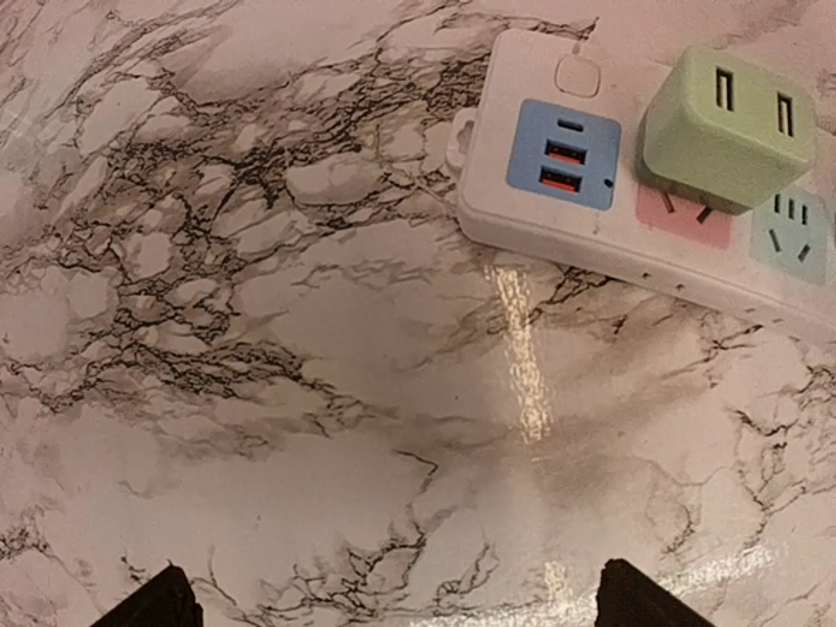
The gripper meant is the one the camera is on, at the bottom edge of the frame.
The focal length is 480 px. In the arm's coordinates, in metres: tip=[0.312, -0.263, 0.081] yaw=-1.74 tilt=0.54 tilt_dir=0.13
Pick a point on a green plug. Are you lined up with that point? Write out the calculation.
Green plug: pixel (730, 126)
Where the gripper would land: (432, 512)
Gap right in the image ≈ 0.081 m
Gap up in the image ≈ 0.102 m
Image right, in the arm's axes = (cos(yaw), sin(yaw)) = (cos(-1.74), sin(-1.74)) = (-0.168, -0.986)
Image up, in the arm's axes = (-sin(yaw), cos(yaw)) = (0.986, -0.168)
Move = gap right × image right + gap up × image up = 0.081 × (-0.168, -0.986) + 0.102 × (0.986, -0.168) = (0.087, -0.097) m
Target = tip + move = (0.312, -0.263) + (0.087, -0.097) = (0.399, -0.360) m
Distance to move = √(0.087² + (-0.097)²) = 0.130 m
Lined up (within 0.02 m)? 0.130 ≥ 0.02, so no
